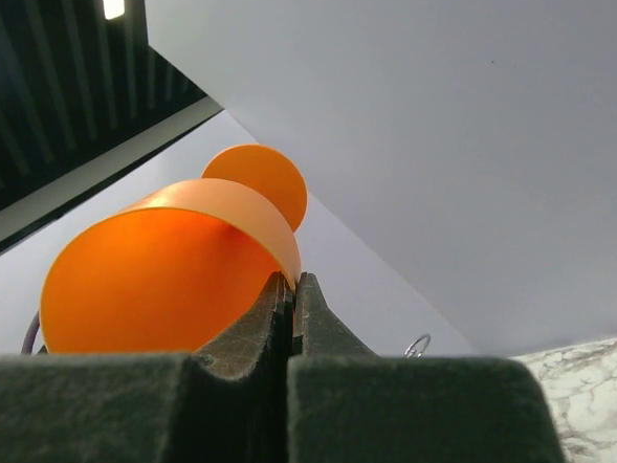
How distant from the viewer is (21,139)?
230.7cm

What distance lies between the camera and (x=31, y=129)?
2.310 meters

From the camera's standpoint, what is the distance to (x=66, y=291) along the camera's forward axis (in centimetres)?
13.8

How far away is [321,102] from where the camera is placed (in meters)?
0.824

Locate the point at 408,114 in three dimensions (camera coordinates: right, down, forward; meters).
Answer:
(0.172, -0.202, 0.706)

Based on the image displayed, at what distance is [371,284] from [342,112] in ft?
1.398

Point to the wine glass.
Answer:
(162, 280)

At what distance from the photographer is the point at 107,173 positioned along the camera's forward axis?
2818mm

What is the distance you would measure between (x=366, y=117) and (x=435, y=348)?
0.579m

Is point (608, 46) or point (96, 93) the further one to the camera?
point (96, 93)

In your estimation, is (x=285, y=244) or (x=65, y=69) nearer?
(x=285, y=244)

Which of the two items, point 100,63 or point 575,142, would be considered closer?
point 575,142

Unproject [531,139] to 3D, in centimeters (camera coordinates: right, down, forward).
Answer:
(32.7, -13.4, 59.3)

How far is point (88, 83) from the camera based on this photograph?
238.1cm

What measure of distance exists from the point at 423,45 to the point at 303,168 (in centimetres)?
46.9

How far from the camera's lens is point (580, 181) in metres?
0.586

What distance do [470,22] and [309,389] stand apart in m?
0.623

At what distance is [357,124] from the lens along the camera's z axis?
79.8 centimetres
